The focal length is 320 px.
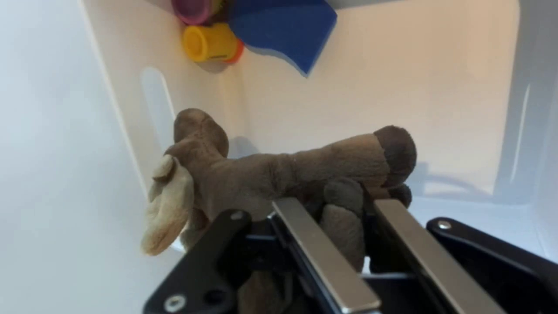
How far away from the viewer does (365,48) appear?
1.106 ft

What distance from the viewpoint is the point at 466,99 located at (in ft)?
1.02

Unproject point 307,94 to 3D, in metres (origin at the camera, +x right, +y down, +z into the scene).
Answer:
(0.032, -0.078, 0.391)

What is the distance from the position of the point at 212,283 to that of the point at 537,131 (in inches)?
13.16

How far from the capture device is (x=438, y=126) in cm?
33.4

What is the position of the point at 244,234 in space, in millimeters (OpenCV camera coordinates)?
(-13, 27, 114)

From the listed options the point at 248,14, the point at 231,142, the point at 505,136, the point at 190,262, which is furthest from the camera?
the point at 231,142

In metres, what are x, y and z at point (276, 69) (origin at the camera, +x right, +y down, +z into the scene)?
(-0.005, -0.111, 0.397)

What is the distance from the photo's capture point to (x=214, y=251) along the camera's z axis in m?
0.10

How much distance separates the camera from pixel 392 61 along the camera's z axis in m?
0.33

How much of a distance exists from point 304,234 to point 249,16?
0.32m

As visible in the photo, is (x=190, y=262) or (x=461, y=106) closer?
(x=190, y=262)

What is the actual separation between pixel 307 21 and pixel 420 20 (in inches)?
4.43

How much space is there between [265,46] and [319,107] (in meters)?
0.10

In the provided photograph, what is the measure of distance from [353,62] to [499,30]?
0.433 ft

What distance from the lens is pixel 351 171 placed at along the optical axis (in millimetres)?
142

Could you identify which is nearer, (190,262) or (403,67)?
(190,262)

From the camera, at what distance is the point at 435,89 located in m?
0.32

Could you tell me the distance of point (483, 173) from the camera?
13.04 inches

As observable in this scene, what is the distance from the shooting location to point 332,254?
0.09 metres

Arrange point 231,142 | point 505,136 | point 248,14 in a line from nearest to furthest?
point 505,136 → point 248,14 → point 231,142

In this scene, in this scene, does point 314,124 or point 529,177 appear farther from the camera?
point 314,124

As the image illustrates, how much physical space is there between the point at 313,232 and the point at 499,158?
0.977ft
